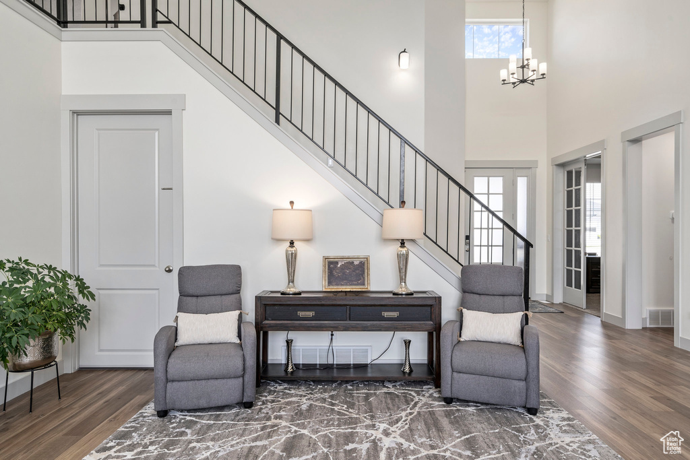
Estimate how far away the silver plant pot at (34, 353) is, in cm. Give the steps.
Edge pixels: (8, 369), (58, 340)
True size ≈ 39.0 cm
Apparent size = √((58 - 8)² + (369 - 340)²) = 58 px
Focal length ≈ 430 px
Distance from the camera = focal length · true size / apparent size = 430 · 39.0 / 58 = 289.1 cm
